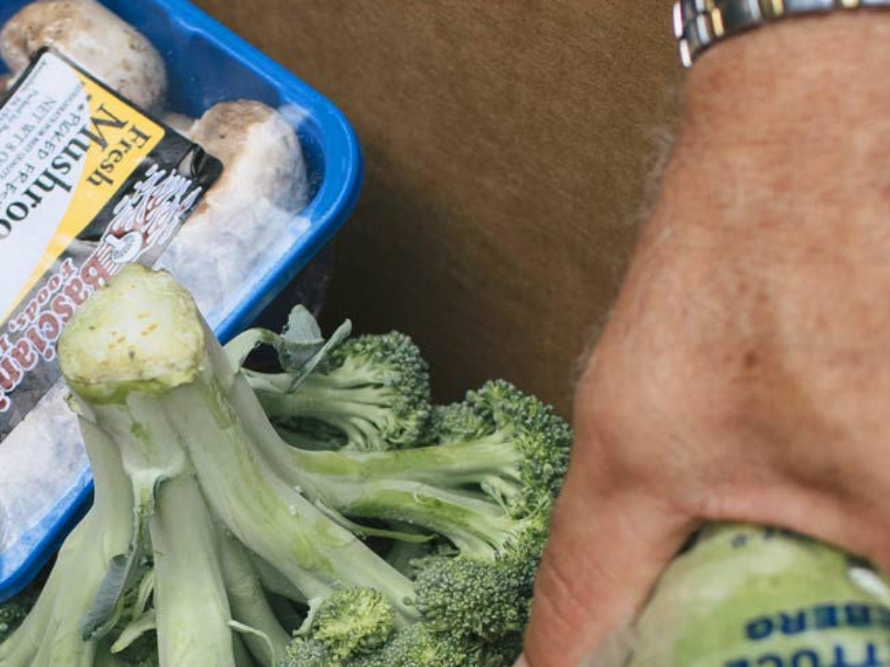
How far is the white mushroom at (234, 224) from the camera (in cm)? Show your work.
Endpoints: (260, 102), (214, 322)
Physical size: about 5.4 cm
Apparent size = sqrt((260 - 214)^2 + (322 - 102)^2) = 225 px
Focal length: about 2860 px
Depth = focal length * physical size / apparent size = 2860 * 5.4 / 225 = 68.6 cm
